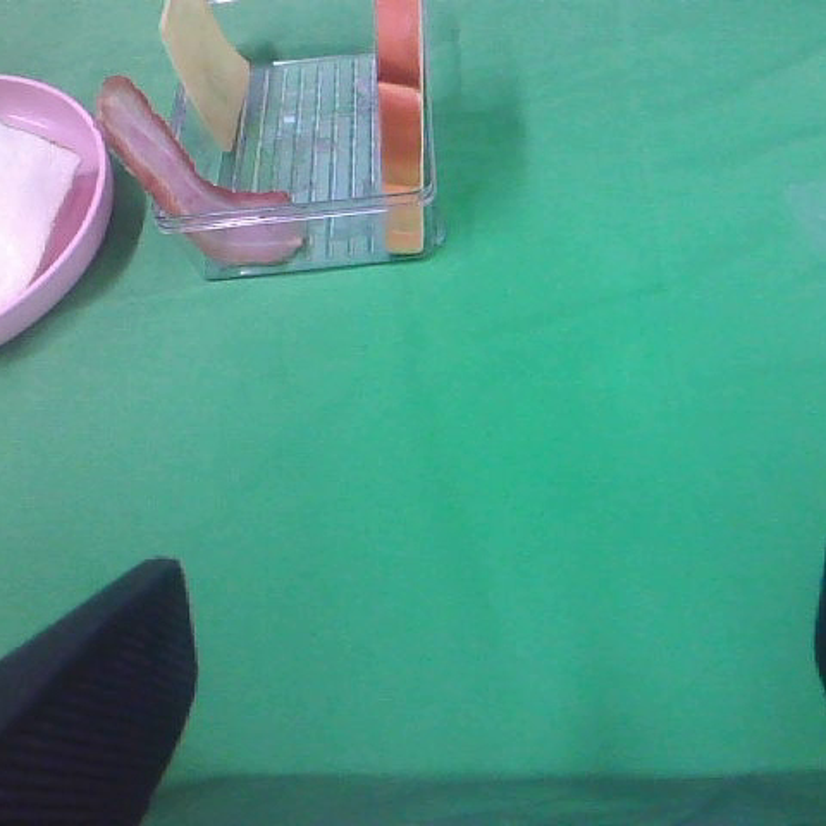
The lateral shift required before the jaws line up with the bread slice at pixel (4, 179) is 24.2 centimeters left.
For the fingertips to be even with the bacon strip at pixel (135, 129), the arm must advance 30.3 centimeters.
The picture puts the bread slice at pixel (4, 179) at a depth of 44.8 centimeters.
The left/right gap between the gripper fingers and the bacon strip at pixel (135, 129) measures 15.1 centimeters left.
